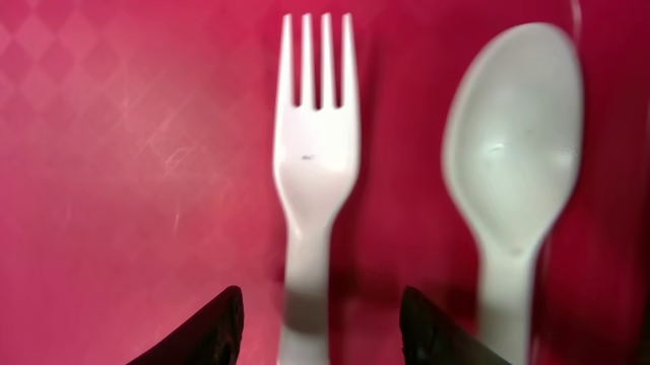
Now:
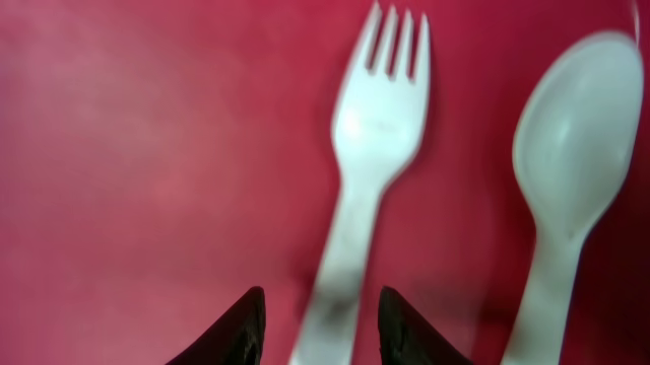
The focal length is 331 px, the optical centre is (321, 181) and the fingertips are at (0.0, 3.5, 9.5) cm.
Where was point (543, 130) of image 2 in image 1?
[476, 142]
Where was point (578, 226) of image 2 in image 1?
[524, 241]
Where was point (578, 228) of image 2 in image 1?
[524, 243]
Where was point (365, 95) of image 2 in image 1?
[298, 129]
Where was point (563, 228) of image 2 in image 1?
[508, 246]
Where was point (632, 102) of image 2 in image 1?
[569, 96]
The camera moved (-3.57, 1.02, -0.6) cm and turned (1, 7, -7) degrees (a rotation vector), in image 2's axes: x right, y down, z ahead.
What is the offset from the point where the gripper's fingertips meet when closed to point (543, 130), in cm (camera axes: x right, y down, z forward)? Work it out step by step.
In image 1: (476, 142)
Lens distortion: small
Without the rotation = (476, 142) rotated by (-1, -7, 7) degrees = (432, 165)
Disparity in x = 432 − 543 = -111 px
Pixels from centre = 432 − 321 = 111 px
Depth = (focal length × move right − pixels from centre × move ahead) ÷ disparity = (331 × (-3.57) − 111 × (-0.6)) ÷ (-111) = (-1181.67 − (-66.6)) ÷ (-111) = -1115.07 ÷ (-111) = 10.0 cm
Right of the camera = (x − centre x) × depth ÷ focal length = (543 − 321) × 10.0 ÷ 331 = 6.7 cm
Down from the camera = (y − centre y) × depth ÷ focal length = (130 − 181) × 10.0 ÷ 331 = -1.5 cm
Offset = (right, down, depth) − fingertips = (6.7, -1.5, 10.0) − (0.0, 3.5, 9.5) = (6.7, -5.0, 0.5) cm
Is that point where the fingertips would close? no
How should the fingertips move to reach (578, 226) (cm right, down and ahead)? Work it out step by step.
In image 1: (524, 241)
Lens distortion: small
Without the rotation = (524, 241) rotated by (-1, -7, 7) degrees = (464, 264)
Disparity in x = 464 − 578 = -114 px
Pixels from centre = 464 − 321 = 143 px
Depth = (focal length × move right − pixels from centre × move ahead) ÷ disparity = (331 × (-3.57) − 143 × (-0.6)) ÷ (-114) = (-1181.67 − (-85.8)) ÷ (-114) = -1095.87 ÷ (-114) = 9.6 cm
Right of the camera = (x − centre x) × depth ÷ focal length = (578 − 321) × 9.6 ÷ 331 = 7.5 cm
Down from the camera = (y − centre y) × depth ÷ focal length = (226 − 181) × 9.6 ÷ 331 = 1.3 cm
Offset = (right, down, depth) − fingertips = (7.5, 1.3, 9.6) − (0.0, 3.5, 9.5) = (7.5, -2.2, 0.1) cm
Is that point where the fingertips would close? no
